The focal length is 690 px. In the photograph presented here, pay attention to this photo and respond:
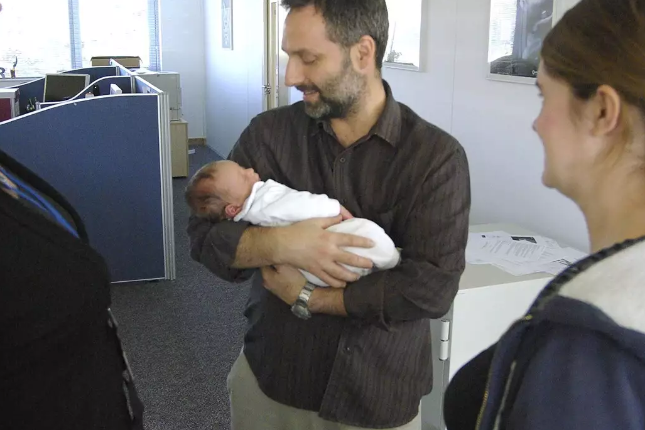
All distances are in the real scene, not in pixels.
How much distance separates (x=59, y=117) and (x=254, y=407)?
3094mm

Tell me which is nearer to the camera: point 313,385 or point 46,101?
point 313,385

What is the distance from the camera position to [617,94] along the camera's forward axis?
84cm

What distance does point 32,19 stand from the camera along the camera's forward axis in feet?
29.7

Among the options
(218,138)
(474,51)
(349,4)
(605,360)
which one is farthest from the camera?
(218,138)

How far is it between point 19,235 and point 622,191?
747 mm

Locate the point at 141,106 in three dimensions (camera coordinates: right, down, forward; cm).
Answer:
(-113, -68, 423)

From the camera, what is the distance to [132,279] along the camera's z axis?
4.46 m

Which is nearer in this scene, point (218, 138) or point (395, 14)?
point (395, 14)

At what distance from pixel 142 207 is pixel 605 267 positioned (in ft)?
12.7

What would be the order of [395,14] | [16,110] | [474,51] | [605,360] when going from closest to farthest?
[605,360] < [474,51] < [395,14] < [16,110]

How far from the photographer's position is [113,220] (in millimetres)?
4322

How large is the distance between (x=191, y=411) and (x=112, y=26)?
7.71 meters

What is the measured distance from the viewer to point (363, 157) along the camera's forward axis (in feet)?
4.96

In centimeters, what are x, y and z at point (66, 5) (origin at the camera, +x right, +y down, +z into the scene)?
(-348, -285, 917)

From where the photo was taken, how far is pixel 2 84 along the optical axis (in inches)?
330

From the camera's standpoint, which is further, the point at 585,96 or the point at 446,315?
the point at 446,315

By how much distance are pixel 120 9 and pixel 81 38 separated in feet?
2.20

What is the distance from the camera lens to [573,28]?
874mm

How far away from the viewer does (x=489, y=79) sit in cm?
338

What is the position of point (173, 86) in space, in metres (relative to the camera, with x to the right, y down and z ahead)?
(-1.67, -1.44, 7.66)

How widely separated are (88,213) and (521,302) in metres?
2.86

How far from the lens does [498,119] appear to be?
3.31 m
